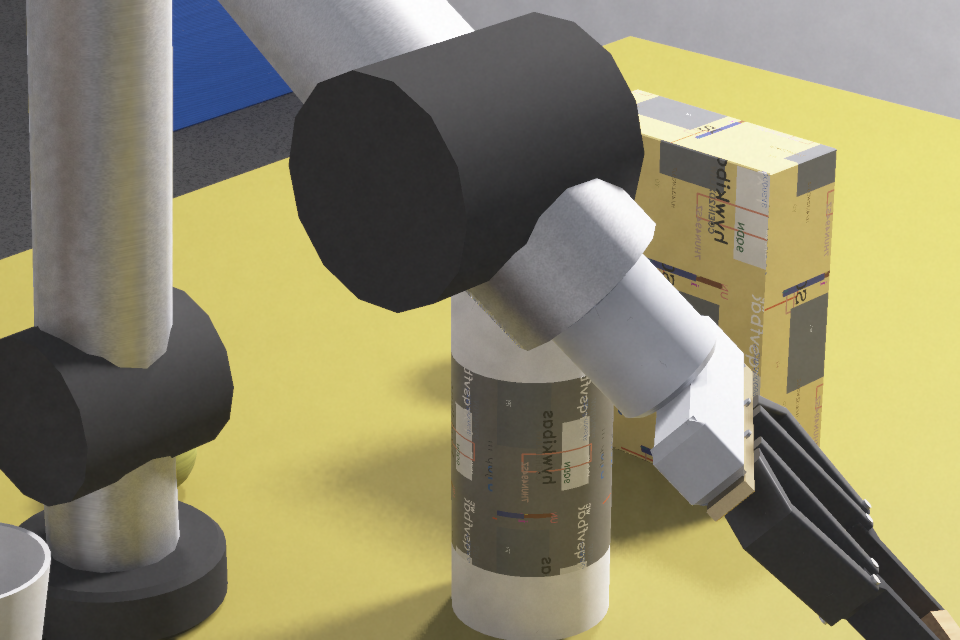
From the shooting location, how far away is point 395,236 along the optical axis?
3.323 ft

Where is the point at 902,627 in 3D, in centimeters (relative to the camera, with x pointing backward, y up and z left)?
(-107.3, -12.4, -17.0)

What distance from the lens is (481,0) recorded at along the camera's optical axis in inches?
184.62

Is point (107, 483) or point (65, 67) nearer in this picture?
point (65, 67)

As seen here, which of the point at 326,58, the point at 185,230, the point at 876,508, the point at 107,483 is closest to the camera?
the point at 326,58

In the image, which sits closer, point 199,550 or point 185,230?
point 199,550

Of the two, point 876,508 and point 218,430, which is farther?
point 876,508

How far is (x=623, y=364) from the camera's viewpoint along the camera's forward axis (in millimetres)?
1045

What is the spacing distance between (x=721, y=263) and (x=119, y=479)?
1.243 feet

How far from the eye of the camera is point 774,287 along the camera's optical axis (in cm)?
155.2

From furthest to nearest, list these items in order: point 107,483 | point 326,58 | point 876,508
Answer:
point 876,508, point 107,483, point 326,58

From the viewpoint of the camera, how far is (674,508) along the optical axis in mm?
1600

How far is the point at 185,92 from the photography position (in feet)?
13.90

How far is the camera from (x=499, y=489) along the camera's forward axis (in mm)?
1422

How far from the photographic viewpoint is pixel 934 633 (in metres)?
1.09

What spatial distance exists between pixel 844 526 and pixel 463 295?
34.5 cm

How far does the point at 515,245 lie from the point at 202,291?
3.011 feet

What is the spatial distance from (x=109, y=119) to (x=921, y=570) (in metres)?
0.54

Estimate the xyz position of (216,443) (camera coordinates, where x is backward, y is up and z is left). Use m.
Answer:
(-1.680, -0.078, 0.166)

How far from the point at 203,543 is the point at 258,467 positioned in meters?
0.17

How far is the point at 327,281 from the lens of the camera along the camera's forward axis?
192.5cm

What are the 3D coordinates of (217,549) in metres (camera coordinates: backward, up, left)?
(-1.480, -0.127, 0.145)

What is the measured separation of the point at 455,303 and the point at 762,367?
242 mm
